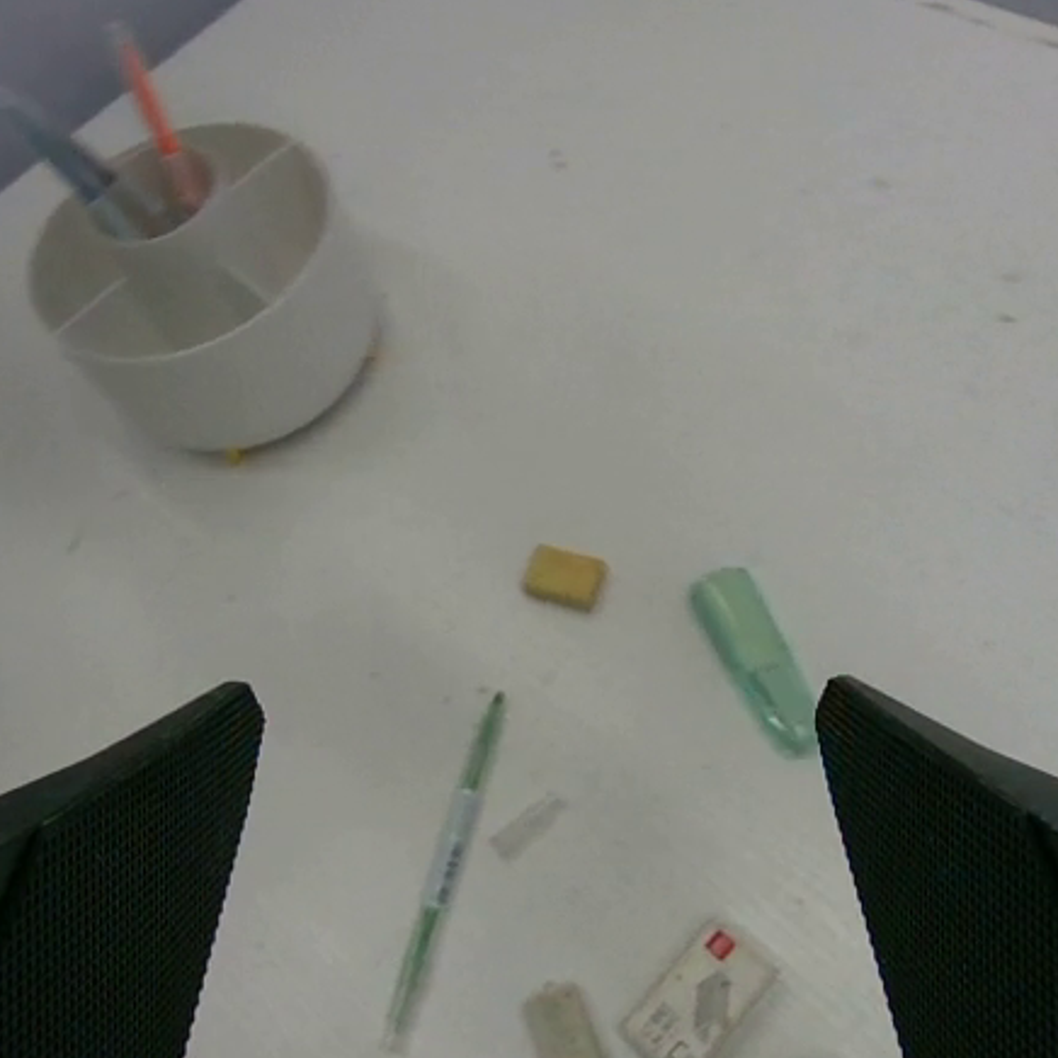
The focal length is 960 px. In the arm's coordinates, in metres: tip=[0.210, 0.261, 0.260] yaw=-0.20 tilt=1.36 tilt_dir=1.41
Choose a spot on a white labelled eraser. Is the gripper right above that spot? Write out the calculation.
White labelled eraser: at (697, 1005)
Where the gripper would land: (647, 912)
Gap right in the picture: about 0.017 m
Gap up in the picture: about -0.034 m
Picture right, in the arm's axes = (cos(yaw), sin(yaw)) = (cos(-0.20), sin(-0.20)) = (0.980, -0.199)
Picture up, in the arm's axes = (-sin(yaw), cos(yaw)) = (0.199, 0.980)
Move = gap right * picture right + gap up * picture up = 0.017 * (0.980, -0.199) + (-0.034) * (0.199, 0.980) = (0.010, -0.037) m
Goal = tip + move = (0.210, 0.261) + (0.010, -0.037) = (0.220, 0.224) m
Length of the move = sqrt(0.010^2 + (-0.037)^2) = 0.038 m
Lined up (within 0.02 m)? 0.038 >= 0.02, so no
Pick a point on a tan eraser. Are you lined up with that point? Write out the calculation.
Tan eraser: at (561, 573)
Where the gripper would land: (647, 912)
Gap right in the picture: about -0.030 m
Gap up in the picture: about 0.142 m
Picture right, in the arm's axes = (cos(yaw), sin(yaw)) = (cos(-0.20), sin(-0.20)) = (0.980, -0.199)
Picture up, in the arm's axes = (-sin(yaw), cos(yaw)) = (0.199, 0.980)
Move = gap right * picture right + gap up * picture up = -0.030 * (0.980, -0.199) + 0.142 * (0.199, 0.980) = (-0.001, 0.145) m
Goal = tip + move = (0.210, 0.261) + (-0.001, 0.145) = (0.209, 0.406) m
Length of the move = sqrt((-0.001)^2 + 0.145^2) = 0.145 m
Lined up (within 0.02 m)? 0.145 >= 0.02, so no
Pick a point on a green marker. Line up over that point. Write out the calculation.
Green marker: at (755, 656)
Where the gripper would land: (647, 912)
Gap right in the picture: about 0.051 m
Gap up in the picture: about 0.098 m
Picture right, in the arm's axes = (cos(yaw), sin(yaw)) = (cos(-0.20), sin(-0.20)) = (0.980, -0.199)
Picture up, in the arm's axes = (-sin(yaw), cos(yaw)) = (0.199, 0.980)
Move = gap right * picture right + gap up * picture up = 0.051 * (0.980, -0.199) + 0.098 * (0.199, 0.980) = (0.069, 0.086) m
Goal = tip + move = (0.210, 0.261) + (0.069, 0.086) = (0.279, 0.347) m
Length of the move = sqrt(0.069^2 + 0.086^2) = 0.110 m
Lined up already (within 0.02 m)? 0.110 >= 0.02, so no
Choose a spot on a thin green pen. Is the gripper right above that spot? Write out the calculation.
Thin green pen: at (447, 860)
Where the gripper would land: (647, 912)
Gap right in the picture: about -0.080 m
Gap up in the picture: about 0.022 m
Picture right, in the arm's axes = (cos(yaw), sin(yaw)) = (cos(-0.20), sin(-0.20)) = (0.980, -0.199)
Picture up, in the arm's axes = (-sin(yaw), cos(yaw)) = (0.199, 0.980)
Move = gap right * picture right + gap up * picture up = -0.080 * (0.980, -0.199) + 0.022 * (0.199, 0.980) = (-0.074, 0.037) m
Goal = tip + move = (0.210, 0.261) + (-0.074, 0.037) = (0.136, 0.298) m
Length of the move = sqrt((-0.074)^2 + 0.037^2) = 0.083 m
Lined up (within 0.02 m)? 0.083 >= 0.02, so no
